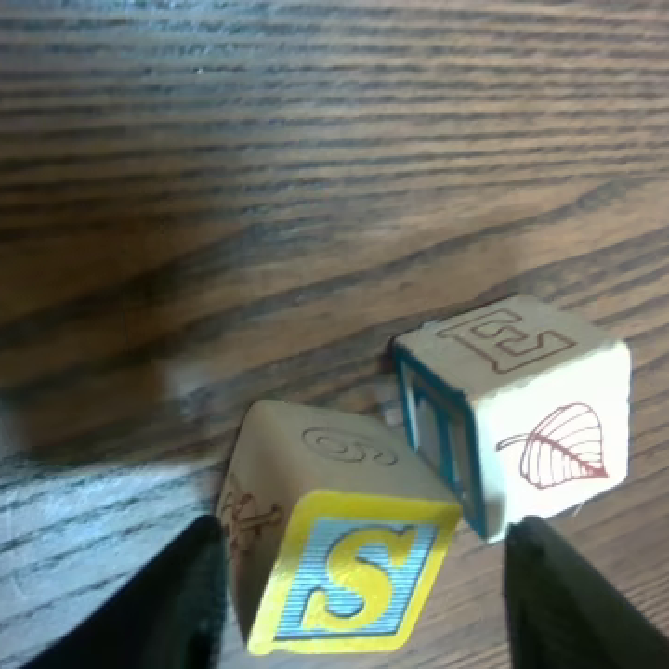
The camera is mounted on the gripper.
Lateral alignment with the leaf drawing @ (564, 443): which direction should the gripper move?
right

For lining up with the sketch block @ (513, 372), which lateral direction is correct for the gripper?
right

